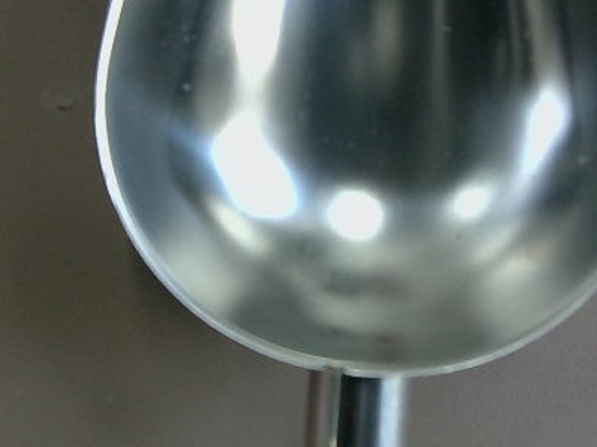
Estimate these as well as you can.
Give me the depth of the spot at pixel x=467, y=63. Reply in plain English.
I'd estimate 14.6 cm.
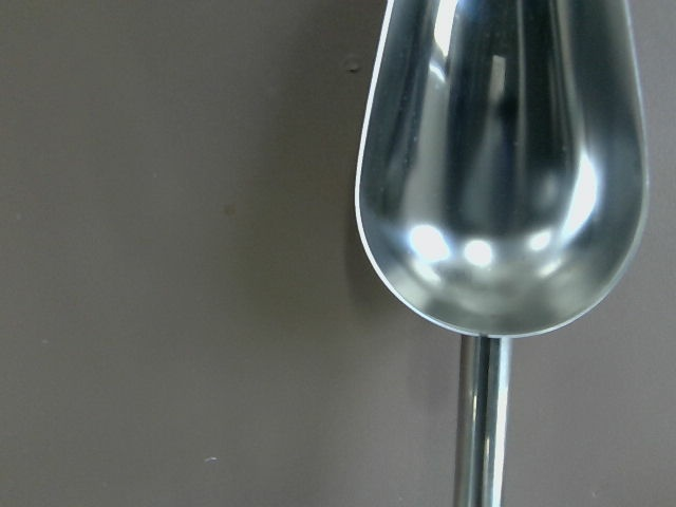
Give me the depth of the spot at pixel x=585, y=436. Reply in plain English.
I'd estimate 23.2 cm.
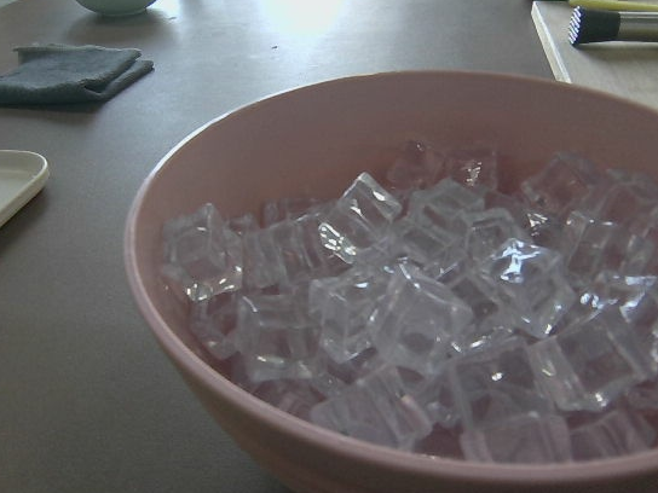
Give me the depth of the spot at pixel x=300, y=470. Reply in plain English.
I'd estimate 13.2 cm.
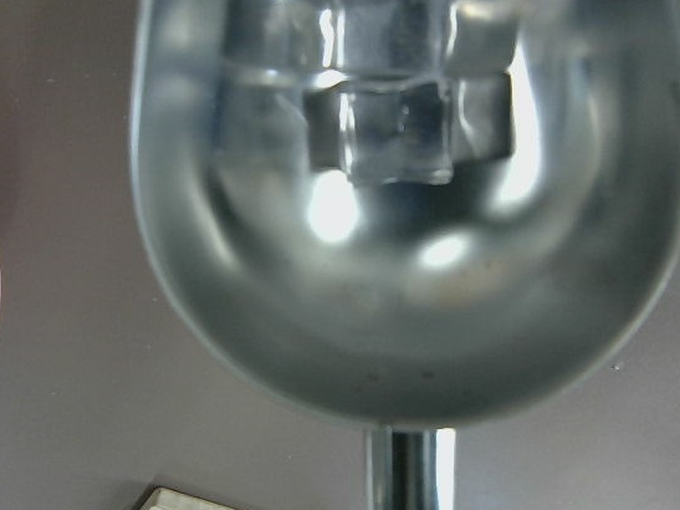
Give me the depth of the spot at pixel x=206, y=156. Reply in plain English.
I'd estimate 14.1 cm.
